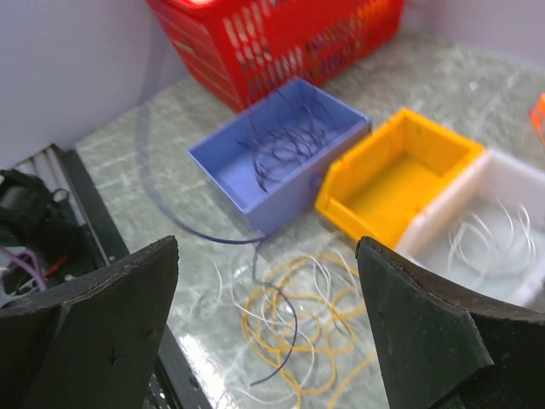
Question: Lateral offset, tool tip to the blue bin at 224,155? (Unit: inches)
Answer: left by 3.5 in

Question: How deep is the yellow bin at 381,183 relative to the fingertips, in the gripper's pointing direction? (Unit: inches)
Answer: 10.0 in

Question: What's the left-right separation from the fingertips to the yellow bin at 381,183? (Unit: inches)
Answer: right by 6.0 in

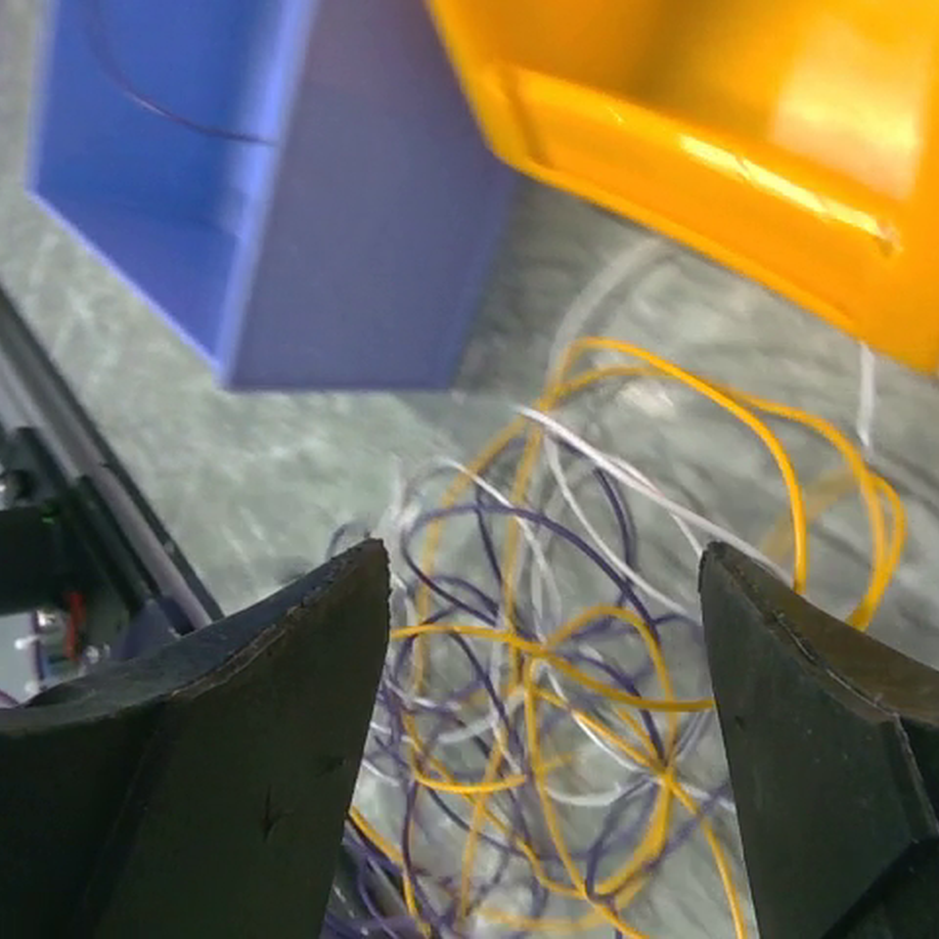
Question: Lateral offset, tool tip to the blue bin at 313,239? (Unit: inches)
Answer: left by 2.3 in

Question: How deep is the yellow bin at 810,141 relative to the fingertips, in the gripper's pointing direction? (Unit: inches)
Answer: 3.3 in

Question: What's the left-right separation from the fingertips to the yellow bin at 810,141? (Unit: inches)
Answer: right by 2.3 in

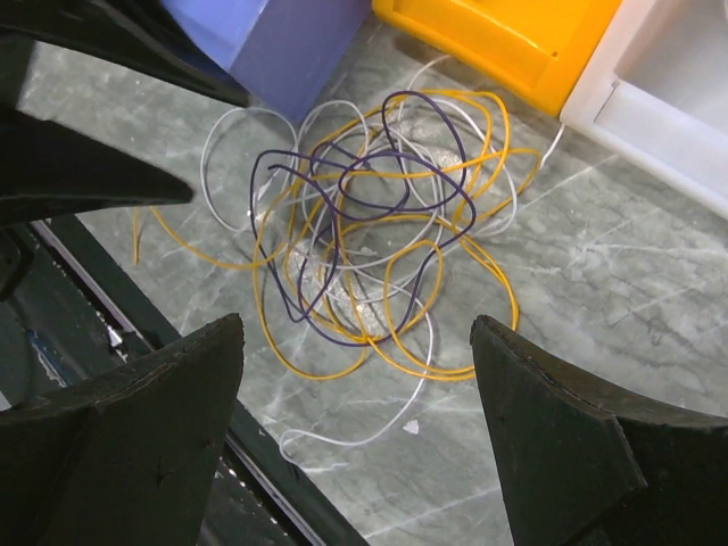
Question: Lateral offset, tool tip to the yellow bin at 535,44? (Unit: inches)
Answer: right by 3.1 in

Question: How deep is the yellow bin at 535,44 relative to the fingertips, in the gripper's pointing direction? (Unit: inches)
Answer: 5.1 in

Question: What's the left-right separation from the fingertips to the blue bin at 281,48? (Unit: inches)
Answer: left by 1.8 in

